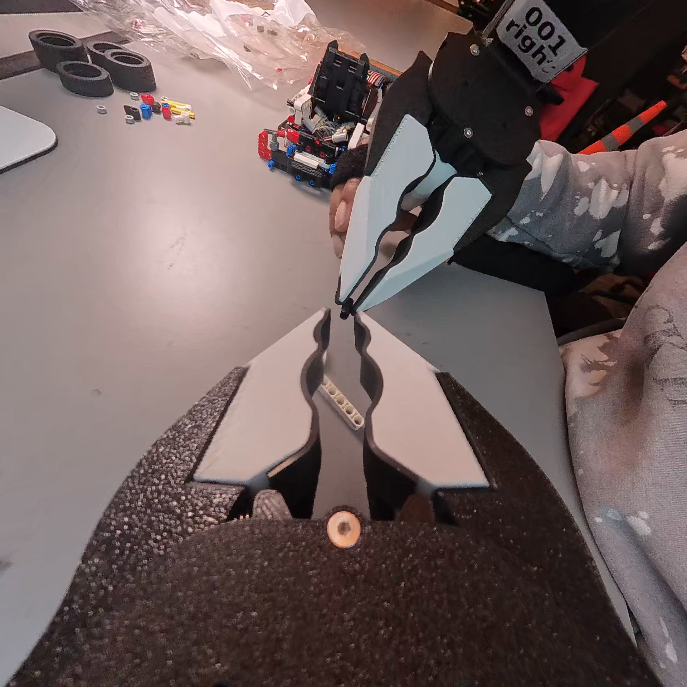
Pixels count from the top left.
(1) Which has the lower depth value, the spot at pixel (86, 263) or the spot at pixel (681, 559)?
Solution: spot at pixel (681, 559)
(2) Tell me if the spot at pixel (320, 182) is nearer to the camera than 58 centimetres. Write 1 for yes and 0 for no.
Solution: 1
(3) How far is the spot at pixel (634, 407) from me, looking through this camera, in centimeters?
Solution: 19.7
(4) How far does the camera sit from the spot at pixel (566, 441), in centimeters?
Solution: 21.7
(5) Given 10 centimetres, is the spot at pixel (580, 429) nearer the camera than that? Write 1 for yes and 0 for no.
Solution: 0
